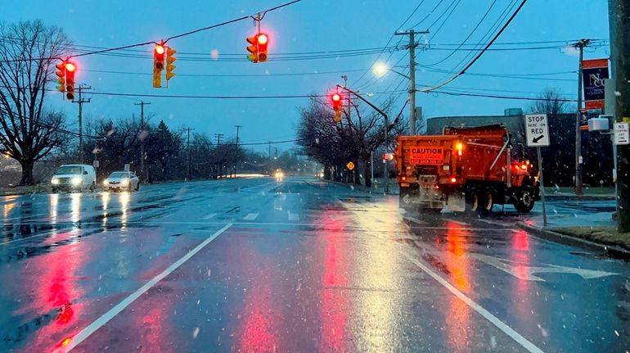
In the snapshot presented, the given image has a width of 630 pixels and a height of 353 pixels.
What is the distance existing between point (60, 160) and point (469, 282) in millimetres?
67557

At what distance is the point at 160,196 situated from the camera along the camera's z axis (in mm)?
33406

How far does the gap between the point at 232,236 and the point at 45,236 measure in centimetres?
459

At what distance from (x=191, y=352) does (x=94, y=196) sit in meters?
30.0

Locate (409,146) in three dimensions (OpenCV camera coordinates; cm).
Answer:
(390, -125, 2164)

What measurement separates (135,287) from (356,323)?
11.1 ft

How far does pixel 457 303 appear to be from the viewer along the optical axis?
22.1 ft

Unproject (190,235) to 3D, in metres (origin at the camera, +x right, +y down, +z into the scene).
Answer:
(-3.11, 1.47, 13.08)

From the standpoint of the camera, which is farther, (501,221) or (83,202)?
(83,202)

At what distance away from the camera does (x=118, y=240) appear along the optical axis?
39.7 ft

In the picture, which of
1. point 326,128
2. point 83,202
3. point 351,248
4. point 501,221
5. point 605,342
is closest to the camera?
point 605,342

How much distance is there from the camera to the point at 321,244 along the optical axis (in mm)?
11719

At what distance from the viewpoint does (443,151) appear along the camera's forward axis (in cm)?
2089

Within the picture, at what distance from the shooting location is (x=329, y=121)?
54719 mm

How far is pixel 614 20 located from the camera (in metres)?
12.6

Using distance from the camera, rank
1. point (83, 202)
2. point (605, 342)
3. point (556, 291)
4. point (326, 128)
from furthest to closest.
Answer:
point (326, 128) → point (83, 202) → point (556, 291) → point (605, 342)

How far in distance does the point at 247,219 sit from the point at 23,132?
133ft

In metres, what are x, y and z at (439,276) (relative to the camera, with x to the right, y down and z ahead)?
(2.01, 1.61, 8.44)

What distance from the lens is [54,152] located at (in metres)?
62.1

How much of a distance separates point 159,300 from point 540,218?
15.3 m

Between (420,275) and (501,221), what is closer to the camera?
(420,275)

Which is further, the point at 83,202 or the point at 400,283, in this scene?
the point at 83,202

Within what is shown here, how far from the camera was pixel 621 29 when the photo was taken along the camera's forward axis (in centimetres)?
1238
